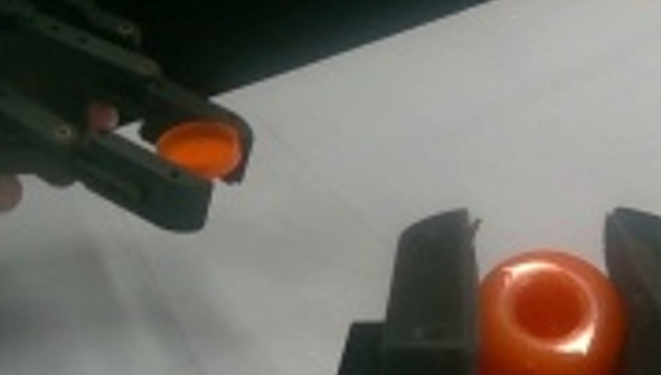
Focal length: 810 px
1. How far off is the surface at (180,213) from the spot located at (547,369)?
Approximately 19.8 cm.
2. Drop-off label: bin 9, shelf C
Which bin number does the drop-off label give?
The label gives bin 9.
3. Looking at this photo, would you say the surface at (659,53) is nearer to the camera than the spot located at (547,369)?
No.
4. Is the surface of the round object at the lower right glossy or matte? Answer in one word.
Glossy
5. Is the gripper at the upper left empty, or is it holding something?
It is holding something between its jaws.
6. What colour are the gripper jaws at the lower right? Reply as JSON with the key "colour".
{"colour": "black"}
